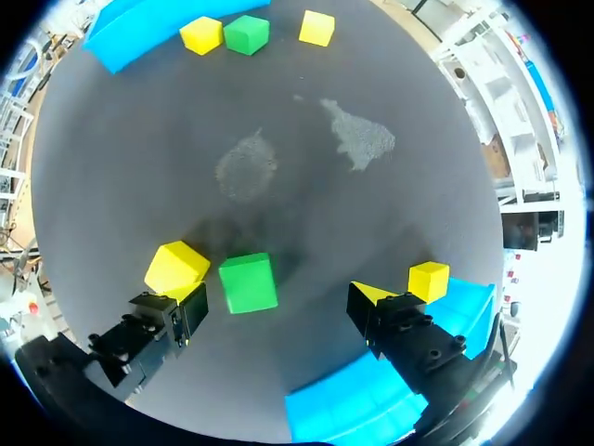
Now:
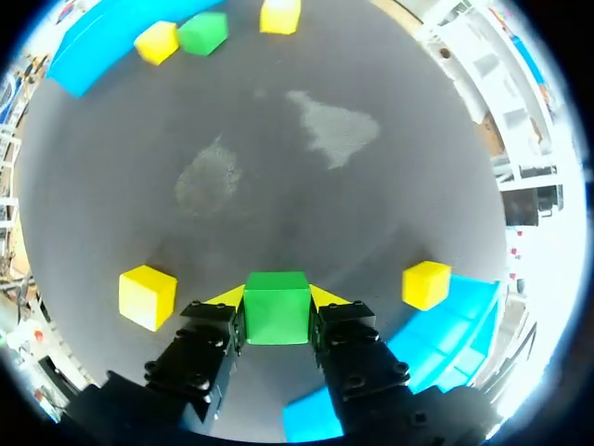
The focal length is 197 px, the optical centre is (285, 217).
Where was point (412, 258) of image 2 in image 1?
[418, 258]
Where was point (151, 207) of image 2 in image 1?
[186, 187]
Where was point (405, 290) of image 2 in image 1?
[410, 283]
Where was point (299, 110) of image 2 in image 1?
[330, 117]
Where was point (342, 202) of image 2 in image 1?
[361, 200]
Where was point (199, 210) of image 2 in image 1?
[234, 194]
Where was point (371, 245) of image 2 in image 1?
[382, 241]
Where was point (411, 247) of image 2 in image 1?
[416, 247]
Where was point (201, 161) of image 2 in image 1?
[241, 150]
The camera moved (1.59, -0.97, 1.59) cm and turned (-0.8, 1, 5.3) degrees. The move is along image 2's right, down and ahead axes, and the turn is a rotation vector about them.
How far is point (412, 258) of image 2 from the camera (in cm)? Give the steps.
Same point in image 1: (418, 258)
Lens distortion: too large to triangulate
Depth by eye ~ 13.4 cm
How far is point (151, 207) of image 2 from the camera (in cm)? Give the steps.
Same point in image 1: (186, 187)
Lens distortion: too large to triangulate
Depth by eye ~ 11.3 cm
